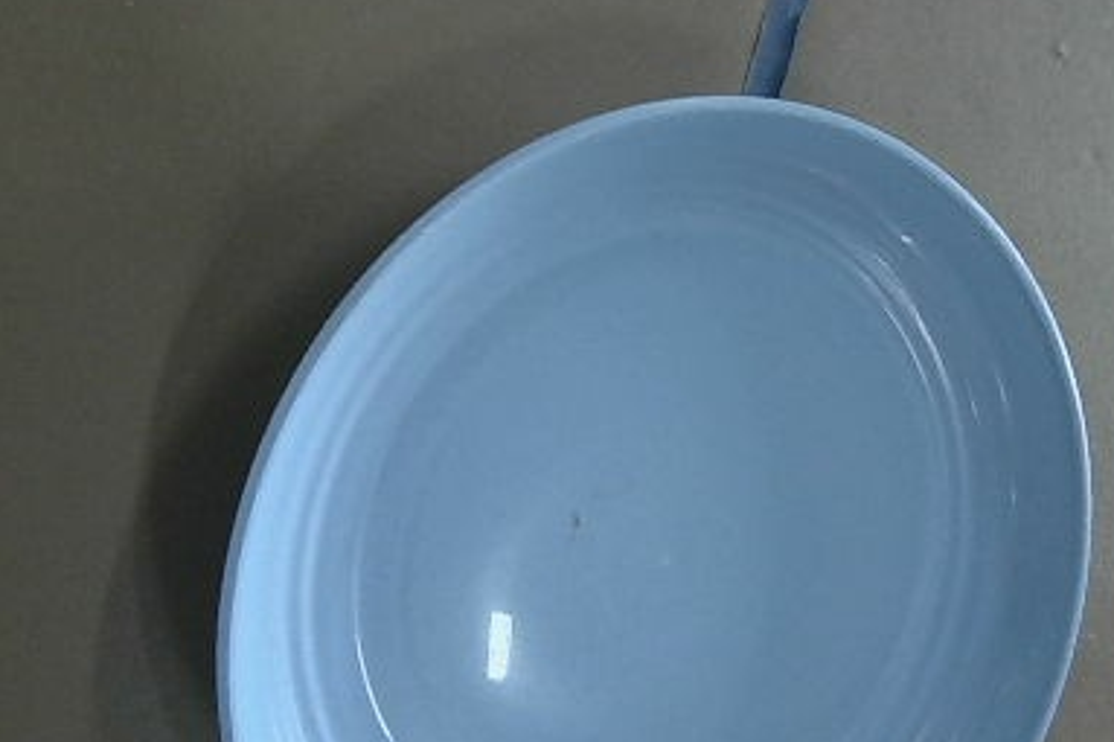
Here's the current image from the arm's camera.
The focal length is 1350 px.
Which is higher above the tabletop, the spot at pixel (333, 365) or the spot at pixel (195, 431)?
spot at pixel (333, 365)
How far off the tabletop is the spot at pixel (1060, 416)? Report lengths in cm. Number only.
2.3
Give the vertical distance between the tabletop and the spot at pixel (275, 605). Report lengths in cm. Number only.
1.5
